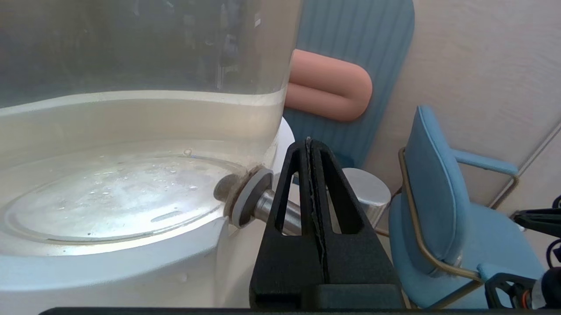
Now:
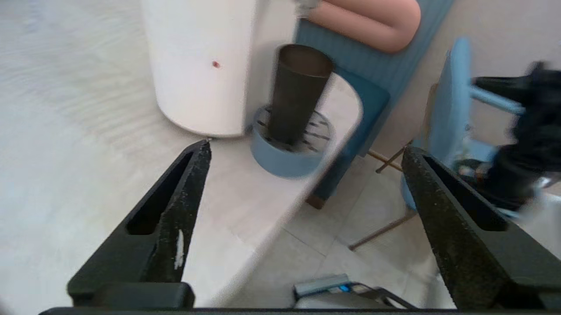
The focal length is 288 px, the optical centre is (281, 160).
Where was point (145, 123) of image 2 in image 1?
out of view
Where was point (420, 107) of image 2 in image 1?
[388, 168]
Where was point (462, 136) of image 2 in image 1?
[469, 229]
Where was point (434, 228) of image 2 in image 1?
on the gripper
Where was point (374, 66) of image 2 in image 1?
[332, 135]
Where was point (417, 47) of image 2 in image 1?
[373, 112]
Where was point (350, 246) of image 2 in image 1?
out of view
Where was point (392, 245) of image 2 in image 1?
out of view
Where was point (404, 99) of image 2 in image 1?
[369, 163]
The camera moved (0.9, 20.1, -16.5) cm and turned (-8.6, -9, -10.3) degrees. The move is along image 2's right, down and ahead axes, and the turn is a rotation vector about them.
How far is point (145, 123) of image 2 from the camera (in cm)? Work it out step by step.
Match in image 1: out of view, so can't triangulate
Estimated depth ≈ 48.2 cm
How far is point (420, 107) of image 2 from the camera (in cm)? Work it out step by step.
Match in image 1: (388, 168)
Lens distortion: small
Corrected for the turn = (388, 168) rotated by (8.6, 9, 10.3) degrees = (444, 149)
Disparity in y = 149 - 107 = 42 px
Pixels from centre = 149 - 160 = -11 px
Depth = (focal length · move down - pixels from centre · move ahead) / disparity = (288 · 20.1 - (-11) · (-16.5)) / 42 = (5788.8 - 181.5) / 42 = 5607.3 / 42 = 133.5 cm
